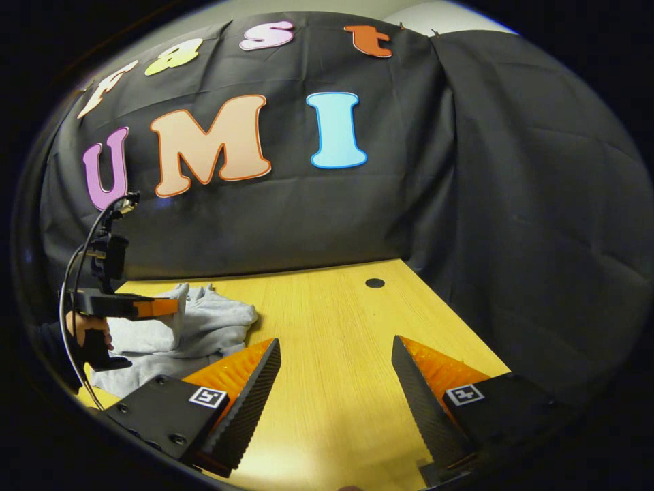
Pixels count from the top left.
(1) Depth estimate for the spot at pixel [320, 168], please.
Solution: 63.1 cm
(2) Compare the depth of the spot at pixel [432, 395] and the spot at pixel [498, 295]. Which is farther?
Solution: The spot at pixel [498, 295]
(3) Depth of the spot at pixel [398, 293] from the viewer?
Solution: 55.7 cm
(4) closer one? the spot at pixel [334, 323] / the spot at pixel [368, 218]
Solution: The spot at pixel [334, 323]
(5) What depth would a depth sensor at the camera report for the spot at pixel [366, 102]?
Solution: 57.8 cm
